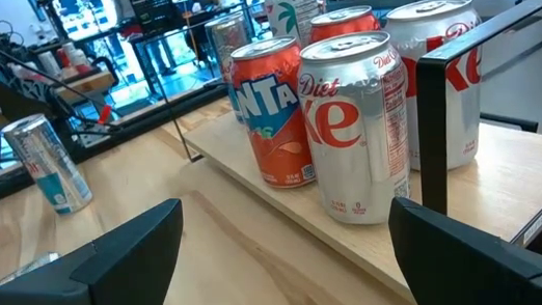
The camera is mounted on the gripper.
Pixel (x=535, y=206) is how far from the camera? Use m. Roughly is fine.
0.23 meters
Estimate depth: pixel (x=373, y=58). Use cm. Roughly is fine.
19 centimeters
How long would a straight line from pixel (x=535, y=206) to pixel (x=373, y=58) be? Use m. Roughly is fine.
0.16 meters
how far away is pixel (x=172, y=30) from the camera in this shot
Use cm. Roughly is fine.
274 centimeters
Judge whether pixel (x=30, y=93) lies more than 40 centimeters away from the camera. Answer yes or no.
yes
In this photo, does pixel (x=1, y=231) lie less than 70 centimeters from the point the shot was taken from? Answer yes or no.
yes
